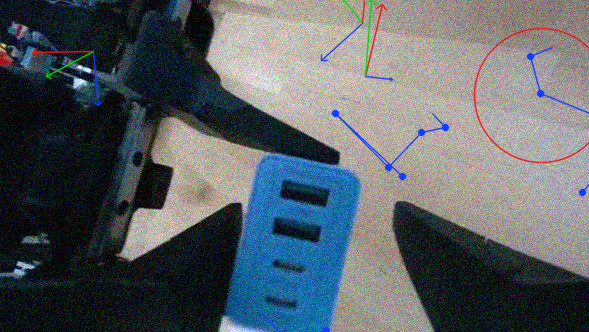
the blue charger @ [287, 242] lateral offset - Left: 0.5 in
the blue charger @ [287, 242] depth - 3.1 in
